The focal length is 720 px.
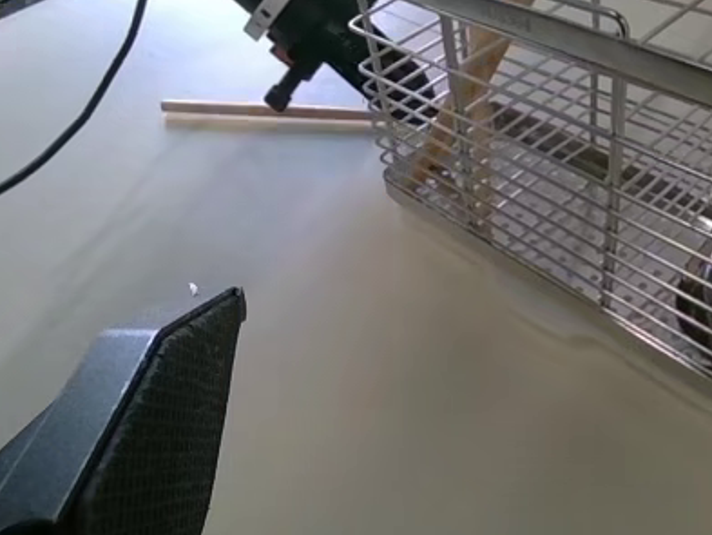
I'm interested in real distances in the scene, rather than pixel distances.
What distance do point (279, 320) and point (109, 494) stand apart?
0.905 feet

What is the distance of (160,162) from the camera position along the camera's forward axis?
0.457 m

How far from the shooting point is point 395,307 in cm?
32.8

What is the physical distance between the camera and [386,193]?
388mm

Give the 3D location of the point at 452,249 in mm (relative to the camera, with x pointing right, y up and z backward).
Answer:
(47, 9, -348)

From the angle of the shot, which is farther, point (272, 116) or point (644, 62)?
point (272, 116)

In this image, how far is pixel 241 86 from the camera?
1.648ft

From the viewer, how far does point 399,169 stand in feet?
1.201

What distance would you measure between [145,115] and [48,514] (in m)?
0.476

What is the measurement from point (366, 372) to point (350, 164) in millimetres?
150

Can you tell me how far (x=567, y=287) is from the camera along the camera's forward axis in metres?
0.304

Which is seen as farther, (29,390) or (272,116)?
(272,116)

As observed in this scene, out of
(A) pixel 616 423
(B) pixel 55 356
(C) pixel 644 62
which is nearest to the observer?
(C) pixel 644 62

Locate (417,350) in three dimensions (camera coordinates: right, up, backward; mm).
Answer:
(27, -36, -308)

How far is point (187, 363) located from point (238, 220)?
323 millimetres

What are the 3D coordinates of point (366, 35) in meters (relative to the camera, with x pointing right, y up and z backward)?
(0.005, 0.101, -0.311)

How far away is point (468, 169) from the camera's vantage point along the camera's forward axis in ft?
1.083

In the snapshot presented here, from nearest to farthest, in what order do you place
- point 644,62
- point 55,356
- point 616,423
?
point 644,62 → point 616,423 → point 55,356

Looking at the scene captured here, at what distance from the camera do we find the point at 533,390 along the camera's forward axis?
0.919 feet

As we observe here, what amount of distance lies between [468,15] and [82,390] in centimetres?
19.5

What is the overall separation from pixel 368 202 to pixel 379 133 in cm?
4.8

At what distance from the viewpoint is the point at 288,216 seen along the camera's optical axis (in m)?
0.392
